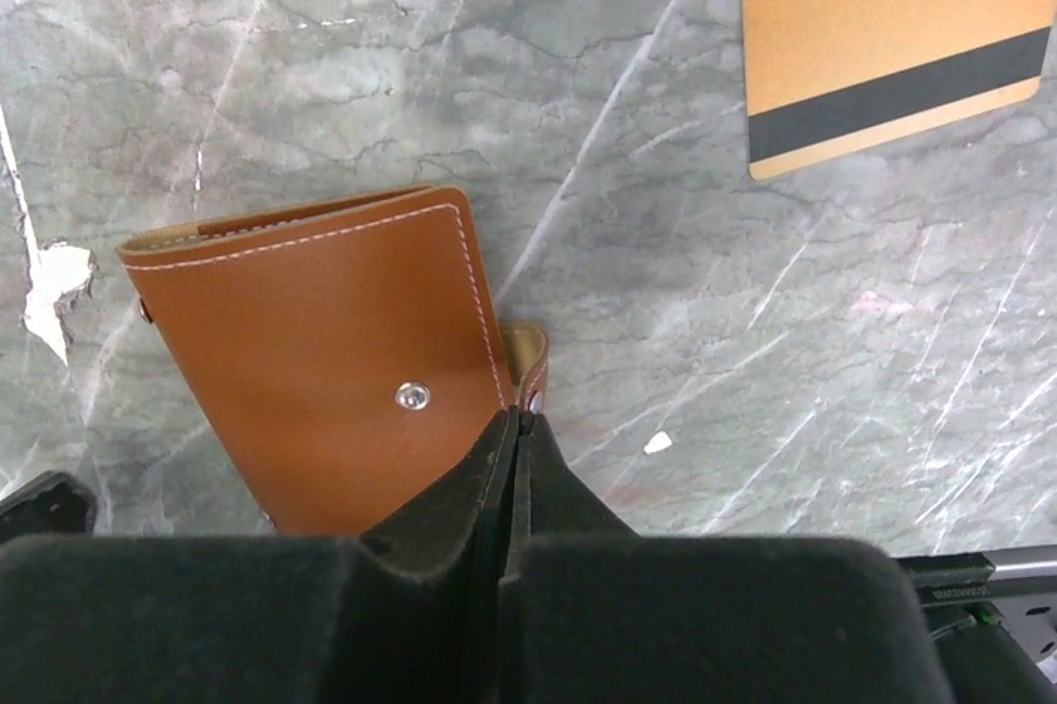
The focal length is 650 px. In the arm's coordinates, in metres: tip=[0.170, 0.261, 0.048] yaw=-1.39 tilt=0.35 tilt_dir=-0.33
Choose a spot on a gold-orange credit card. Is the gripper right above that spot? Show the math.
Gold-orange credit card: pixel (877, 63)
Spot straight below the gripper: (506, 363)
Offset right in the picture ≈ 0.101 m
Offset up in the picture ≈ 0.067 m
Picture right, in the arm's axes = (cos(yaw), sin(yaw)) = (cos(-1.39), sin(-1.39)) = (0.180, -0.984)
Picture up, in the arm's axes = (-sin(yaw), cos(yaw)) = (0.984, 0.180)
Move = offset right × picture right + offset up × picture up = 0.101 × (0.180, -0.984) + 0.067 × (0.984, 0.180) = (0.084, -0.087) m
Target = tip + move = (0.170, 0.261) + (0.084, -0.087) = (0.254, 0.174) m
Length of the move = √(0.084² + (-0.087)²) = 0.121 m
Lined up (within 0.02 m)? 0.121 ≥ 0.02, so no
